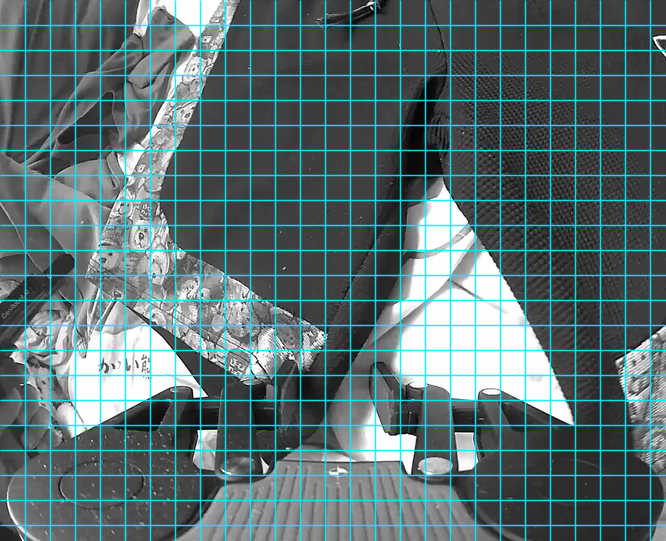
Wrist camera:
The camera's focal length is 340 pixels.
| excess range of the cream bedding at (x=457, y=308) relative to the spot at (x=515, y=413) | 6.8 centimetres |
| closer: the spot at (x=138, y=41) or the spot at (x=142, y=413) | the spot at (x=142, y=413) |
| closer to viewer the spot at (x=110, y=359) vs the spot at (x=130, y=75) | the spot at (x=110, y=359) |
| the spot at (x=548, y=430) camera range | 5.9 centimetres |
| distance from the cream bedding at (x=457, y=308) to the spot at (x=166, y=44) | 52.5 centimetres |
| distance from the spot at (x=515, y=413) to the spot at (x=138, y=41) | 66.9 centimetres |
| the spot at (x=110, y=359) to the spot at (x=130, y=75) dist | 40.0 centimetres |
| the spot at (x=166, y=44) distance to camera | 37.5 centimetres |
